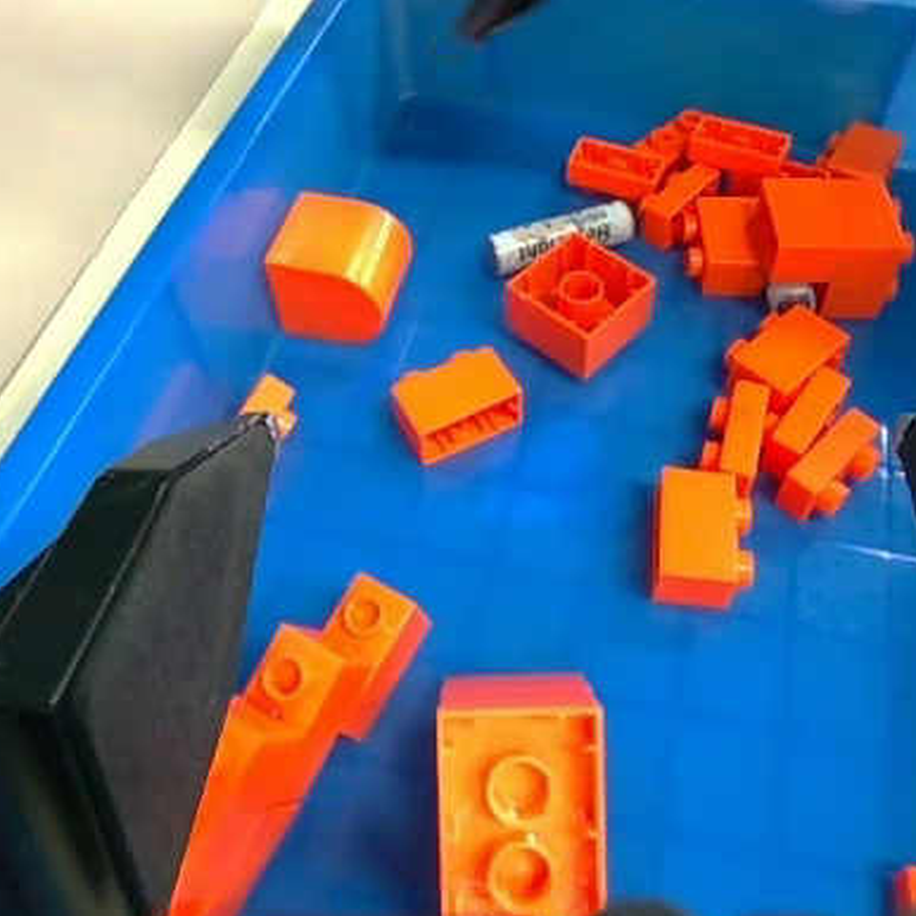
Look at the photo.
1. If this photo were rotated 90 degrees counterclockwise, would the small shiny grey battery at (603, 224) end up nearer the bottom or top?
Top
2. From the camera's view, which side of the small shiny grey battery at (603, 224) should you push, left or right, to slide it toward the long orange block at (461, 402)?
Right
